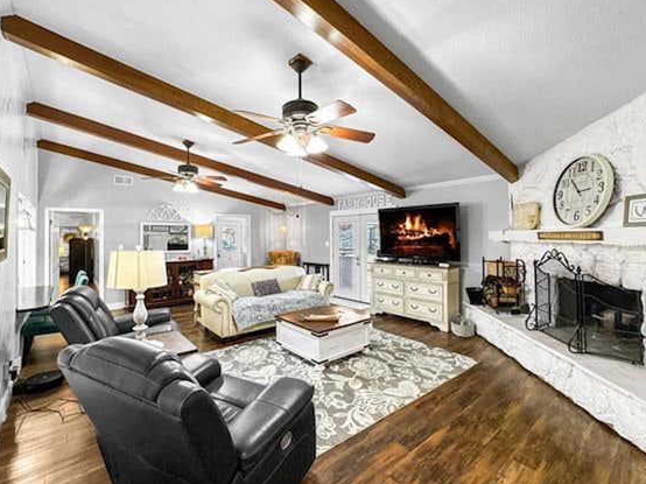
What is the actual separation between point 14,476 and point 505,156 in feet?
18.0

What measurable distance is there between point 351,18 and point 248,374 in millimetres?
3452

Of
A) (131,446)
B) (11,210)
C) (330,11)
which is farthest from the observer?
(11,210)

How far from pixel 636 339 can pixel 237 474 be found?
341 cm

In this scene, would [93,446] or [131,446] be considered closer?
[131,446]

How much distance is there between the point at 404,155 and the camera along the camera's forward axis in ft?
14.9

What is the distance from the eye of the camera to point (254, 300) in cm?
488

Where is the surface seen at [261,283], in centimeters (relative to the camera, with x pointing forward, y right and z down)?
(540, -105, 70)

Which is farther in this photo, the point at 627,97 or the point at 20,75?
the point at 20,75

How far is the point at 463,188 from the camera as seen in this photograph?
5.33 meters

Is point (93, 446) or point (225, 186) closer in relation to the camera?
point (93, 446)

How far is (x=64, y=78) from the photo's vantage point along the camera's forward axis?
334 cm

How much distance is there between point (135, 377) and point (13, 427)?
7.77 feet

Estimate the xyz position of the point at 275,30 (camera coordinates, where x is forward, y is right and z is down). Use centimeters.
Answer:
(225, -35, -155)

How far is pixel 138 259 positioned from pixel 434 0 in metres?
2.72

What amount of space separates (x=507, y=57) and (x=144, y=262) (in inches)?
123

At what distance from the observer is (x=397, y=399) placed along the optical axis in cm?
303

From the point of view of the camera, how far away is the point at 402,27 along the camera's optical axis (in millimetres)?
2053

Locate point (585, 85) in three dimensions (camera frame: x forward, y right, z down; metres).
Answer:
(2.48, 2.03, -1.22)

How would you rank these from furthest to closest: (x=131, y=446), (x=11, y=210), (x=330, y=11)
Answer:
(x=11, y=210), (x=330, y=11), (x=131, y=446)

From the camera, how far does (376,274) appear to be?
5.98 meters

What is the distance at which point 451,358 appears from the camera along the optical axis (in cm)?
397

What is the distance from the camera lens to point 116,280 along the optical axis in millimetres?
2483
